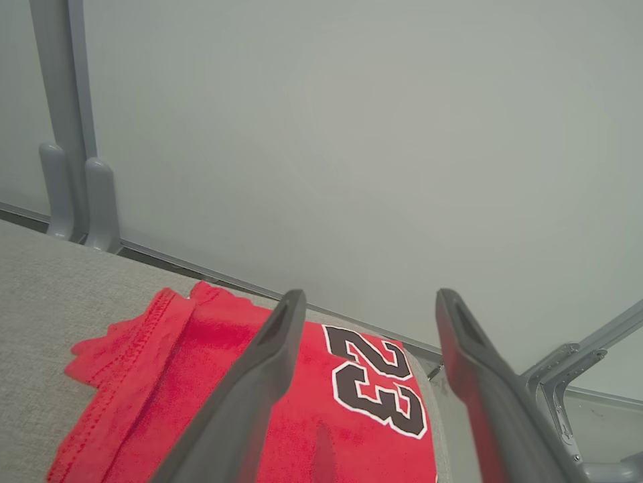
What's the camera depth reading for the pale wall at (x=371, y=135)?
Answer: I'd estimate 46.7 centimetres.
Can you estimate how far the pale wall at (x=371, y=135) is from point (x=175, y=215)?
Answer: Looks like 36.7 centimetres.
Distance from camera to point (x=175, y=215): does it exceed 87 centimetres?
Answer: No.
